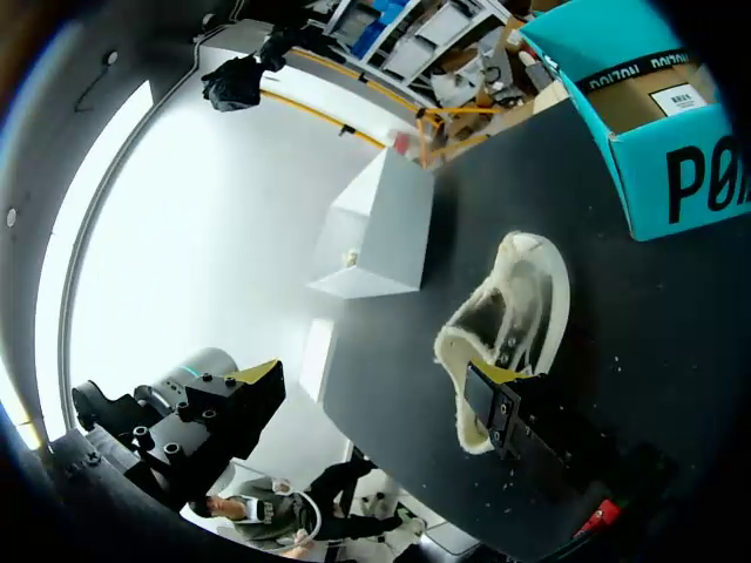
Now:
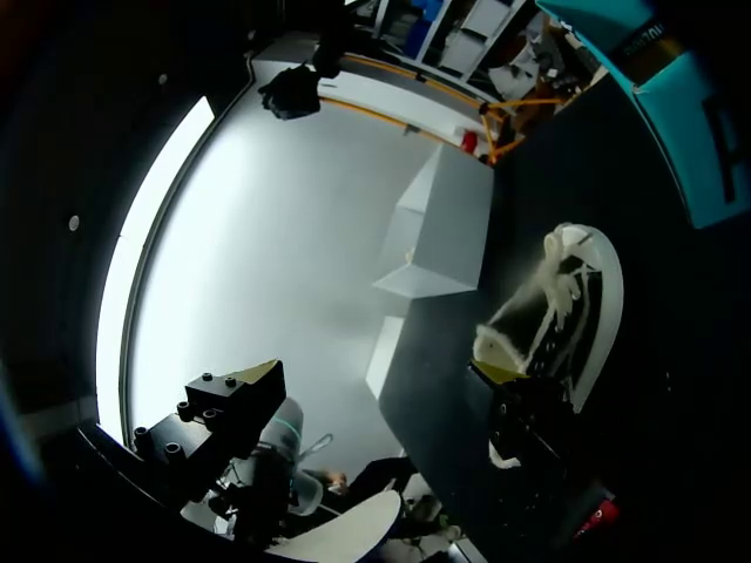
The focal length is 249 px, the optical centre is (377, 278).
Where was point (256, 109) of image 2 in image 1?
[195, 98]
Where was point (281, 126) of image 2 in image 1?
[217, 117]
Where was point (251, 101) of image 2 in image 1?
[191, 89]
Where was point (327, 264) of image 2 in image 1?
[255, 264]
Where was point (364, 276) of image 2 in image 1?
[291, 276]
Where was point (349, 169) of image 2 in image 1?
[280, 166]
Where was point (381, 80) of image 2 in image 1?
[324, 77]
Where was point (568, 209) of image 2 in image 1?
[514, 218]
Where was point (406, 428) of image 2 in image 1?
[361, 427]
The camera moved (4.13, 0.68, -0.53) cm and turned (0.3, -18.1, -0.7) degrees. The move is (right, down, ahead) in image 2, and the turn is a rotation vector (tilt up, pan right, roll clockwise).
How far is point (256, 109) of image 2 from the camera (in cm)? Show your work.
Same point in image 1: (195, 98)
Lens distortion: too large to triangulate
Depth by eye ~ 168.0 cm
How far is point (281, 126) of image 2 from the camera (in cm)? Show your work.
Same point in image 1: (217, 117)
Lens distortion: too large to triangulate
Depth by eye ~ 170.7 cm
